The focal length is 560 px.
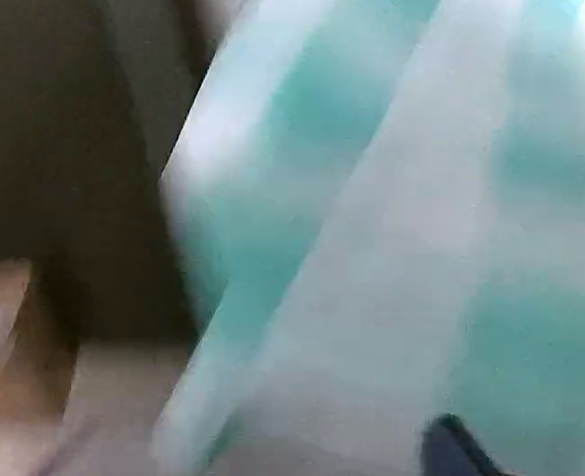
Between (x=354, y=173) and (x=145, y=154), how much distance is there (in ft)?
1.97

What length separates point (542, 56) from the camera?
1.165 ft

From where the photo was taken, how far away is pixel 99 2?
637 mm

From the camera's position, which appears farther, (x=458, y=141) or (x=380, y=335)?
(x=458, y=141)

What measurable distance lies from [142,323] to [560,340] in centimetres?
94.1

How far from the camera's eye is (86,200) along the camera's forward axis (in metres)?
0.84

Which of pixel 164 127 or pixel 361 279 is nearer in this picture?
pixel 361 279

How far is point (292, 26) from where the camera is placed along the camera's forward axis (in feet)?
0.88

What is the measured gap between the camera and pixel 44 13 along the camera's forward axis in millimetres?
636

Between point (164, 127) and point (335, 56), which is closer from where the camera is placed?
point (335, 56)

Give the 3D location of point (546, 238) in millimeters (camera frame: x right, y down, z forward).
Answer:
(106, -1, 214)

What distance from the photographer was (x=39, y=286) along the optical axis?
0.95 meters

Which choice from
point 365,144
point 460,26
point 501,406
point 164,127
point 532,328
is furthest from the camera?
point 164,127

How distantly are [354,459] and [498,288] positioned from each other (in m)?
0.08

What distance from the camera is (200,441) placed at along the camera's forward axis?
0.670 ft

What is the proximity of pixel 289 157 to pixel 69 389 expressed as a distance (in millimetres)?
911

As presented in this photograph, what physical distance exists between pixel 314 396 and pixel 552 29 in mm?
349

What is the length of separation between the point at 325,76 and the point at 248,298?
0.13 meters

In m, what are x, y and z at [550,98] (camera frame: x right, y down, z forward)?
(0.161, -0.086, 0.312)

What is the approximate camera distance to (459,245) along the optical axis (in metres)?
0.21

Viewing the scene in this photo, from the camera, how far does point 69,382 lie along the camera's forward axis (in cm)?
99.9

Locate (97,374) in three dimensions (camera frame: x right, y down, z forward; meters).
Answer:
(-0.382, 0.271, 1.035)

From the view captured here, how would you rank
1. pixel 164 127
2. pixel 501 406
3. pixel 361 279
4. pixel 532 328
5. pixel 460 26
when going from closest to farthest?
pixel 501 406 < pixel 532 328 < pixel 361 279 < pixel 460 26 < pixel 164 127
